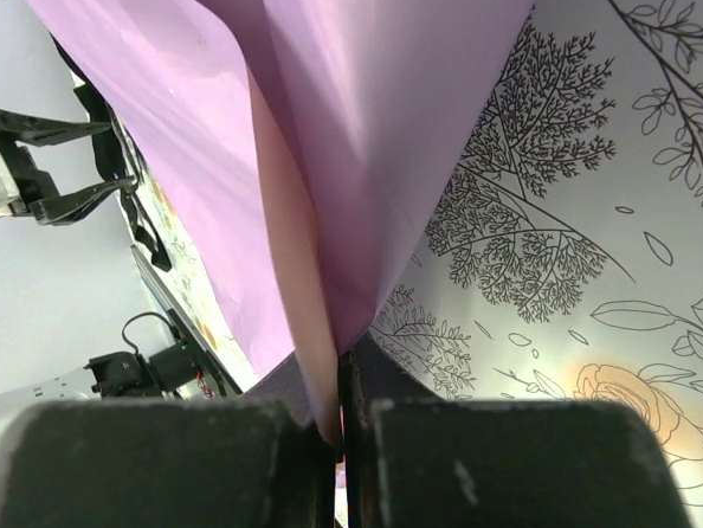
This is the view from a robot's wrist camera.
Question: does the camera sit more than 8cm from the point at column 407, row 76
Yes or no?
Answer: yes

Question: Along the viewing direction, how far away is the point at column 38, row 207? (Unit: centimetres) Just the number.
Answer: 41.5

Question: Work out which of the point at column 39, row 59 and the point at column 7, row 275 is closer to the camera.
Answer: point at column 39, row 59

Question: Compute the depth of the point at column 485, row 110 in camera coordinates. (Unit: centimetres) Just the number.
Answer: 12.8

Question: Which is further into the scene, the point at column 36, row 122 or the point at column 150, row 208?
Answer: point at column 150, row 208

